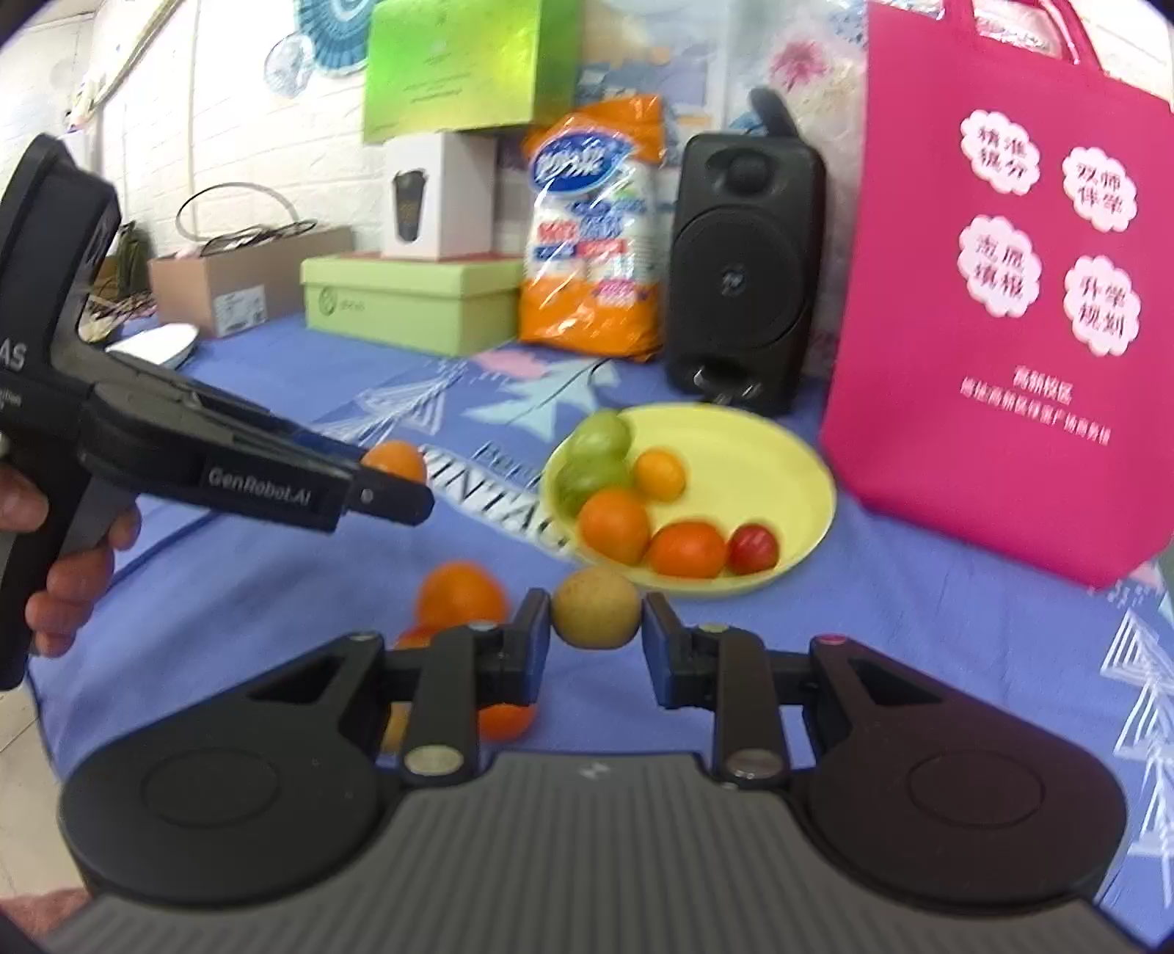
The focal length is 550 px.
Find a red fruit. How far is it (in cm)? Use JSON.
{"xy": [752, 551], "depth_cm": 27.7}
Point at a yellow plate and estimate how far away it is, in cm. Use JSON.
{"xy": [752, 472], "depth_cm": 37.7}
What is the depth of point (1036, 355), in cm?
27.1
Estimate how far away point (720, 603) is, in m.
0.277
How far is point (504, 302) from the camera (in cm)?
55.4
